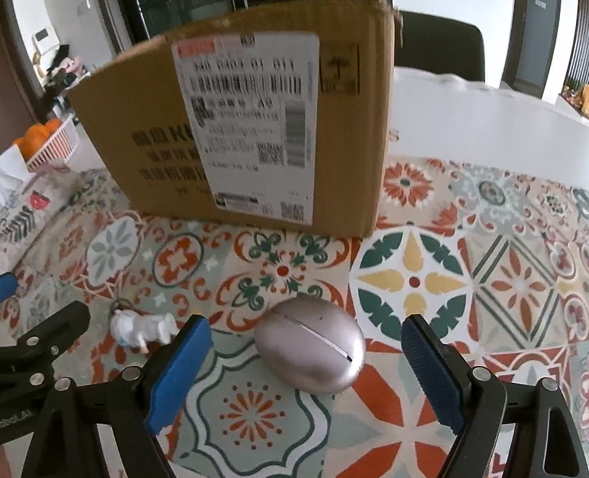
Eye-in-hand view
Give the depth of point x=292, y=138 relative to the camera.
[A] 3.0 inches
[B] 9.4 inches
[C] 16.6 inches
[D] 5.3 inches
D

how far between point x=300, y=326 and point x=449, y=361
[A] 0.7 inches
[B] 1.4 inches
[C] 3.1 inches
C

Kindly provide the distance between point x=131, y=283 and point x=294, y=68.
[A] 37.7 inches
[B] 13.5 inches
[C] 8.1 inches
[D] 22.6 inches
C

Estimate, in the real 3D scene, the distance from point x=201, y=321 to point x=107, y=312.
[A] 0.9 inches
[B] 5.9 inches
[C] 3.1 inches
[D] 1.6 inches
B

